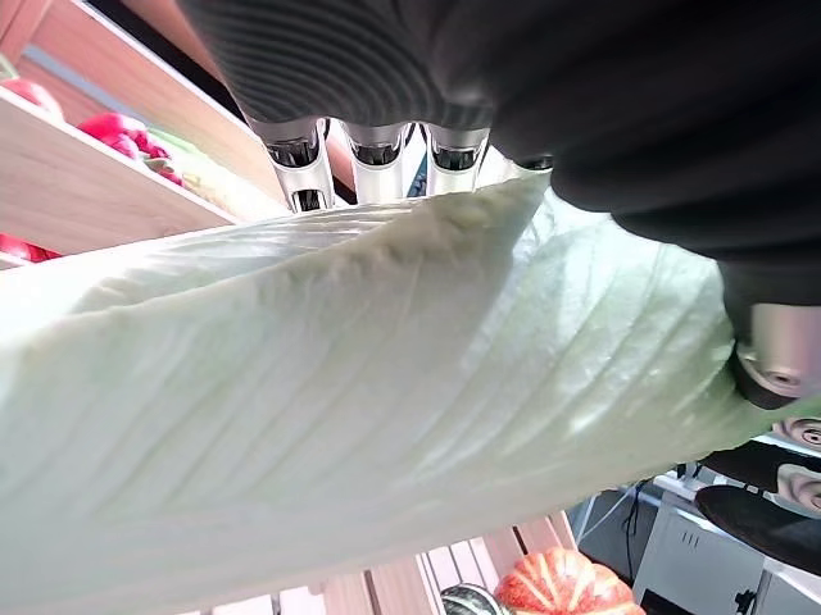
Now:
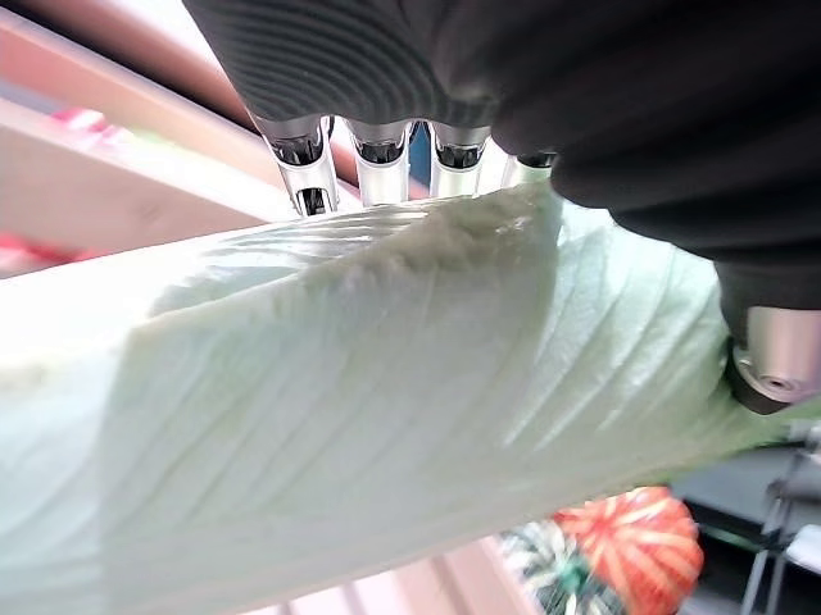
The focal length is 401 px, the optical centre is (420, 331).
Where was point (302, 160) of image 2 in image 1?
on the gripper
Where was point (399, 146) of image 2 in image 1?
on the gripper
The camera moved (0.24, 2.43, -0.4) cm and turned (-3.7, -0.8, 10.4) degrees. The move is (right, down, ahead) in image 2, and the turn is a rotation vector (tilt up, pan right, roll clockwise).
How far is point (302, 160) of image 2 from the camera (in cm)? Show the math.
In image 1: it moves with the camera, so can't triangulate
Estimated depth ≈ 11.2 cm
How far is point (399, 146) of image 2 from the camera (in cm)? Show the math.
In image 1: it moves with the camera, so can't triangulate
Estimated depth ≈ 11.8 cm
